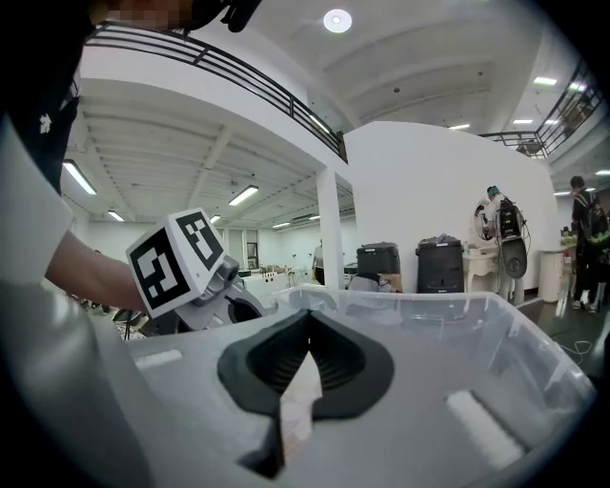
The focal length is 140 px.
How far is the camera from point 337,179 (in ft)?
8.319

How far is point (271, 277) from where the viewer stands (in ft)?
14.300

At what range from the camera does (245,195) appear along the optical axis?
2668 mm

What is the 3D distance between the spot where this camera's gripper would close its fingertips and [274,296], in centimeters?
38.6

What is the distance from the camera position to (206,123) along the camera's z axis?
1.174 metres

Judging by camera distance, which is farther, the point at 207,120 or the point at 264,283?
the point at 264,283

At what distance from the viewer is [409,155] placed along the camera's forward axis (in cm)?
203.8

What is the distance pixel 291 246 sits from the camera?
605.5 centimetres

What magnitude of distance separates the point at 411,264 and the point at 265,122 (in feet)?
9.275

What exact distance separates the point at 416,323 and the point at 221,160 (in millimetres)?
2764

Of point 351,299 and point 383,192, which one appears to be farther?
point 383,192

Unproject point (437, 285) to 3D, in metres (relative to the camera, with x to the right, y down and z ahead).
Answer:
(1.492, 0.523, 1.292)

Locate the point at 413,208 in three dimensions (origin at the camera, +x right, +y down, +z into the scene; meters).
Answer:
(1.738, -0.534, 2.064)

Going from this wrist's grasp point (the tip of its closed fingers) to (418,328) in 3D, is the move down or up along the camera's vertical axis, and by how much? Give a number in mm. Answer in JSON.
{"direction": "down", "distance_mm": 174}

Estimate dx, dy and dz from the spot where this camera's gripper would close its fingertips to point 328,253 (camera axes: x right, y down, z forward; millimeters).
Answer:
(293, 134, 1979)

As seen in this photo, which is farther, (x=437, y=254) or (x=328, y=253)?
(x=328, y=253)

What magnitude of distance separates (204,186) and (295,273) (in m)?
4.318

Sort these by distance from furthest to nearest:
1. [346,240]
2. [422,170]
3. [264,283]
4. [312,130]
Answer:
[346,240], [264,283], [312,130], [422,170]

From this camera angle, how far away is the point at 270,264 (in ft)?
18.829

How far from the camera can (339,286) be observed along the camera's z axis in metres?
2.008

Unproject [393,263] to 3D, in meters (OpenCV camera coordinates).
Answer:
(1.117, 0.309, 1.735)

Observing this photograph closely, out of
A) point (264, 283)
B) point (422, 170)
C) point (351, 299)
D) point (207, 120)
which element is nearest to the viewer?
point (351, 299)

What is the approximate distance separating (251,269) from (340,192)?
170.68 inches

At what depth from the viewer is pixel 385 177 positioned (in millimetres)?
2334

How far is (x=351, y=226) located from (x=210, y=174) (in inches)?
186.39

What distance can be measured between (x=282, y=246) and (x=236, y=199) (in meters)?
3.549

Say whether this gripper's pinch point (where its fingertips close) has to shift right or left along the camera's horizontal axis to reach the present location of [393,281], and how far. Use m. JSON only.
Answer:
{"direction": "right", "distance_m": 0.990}
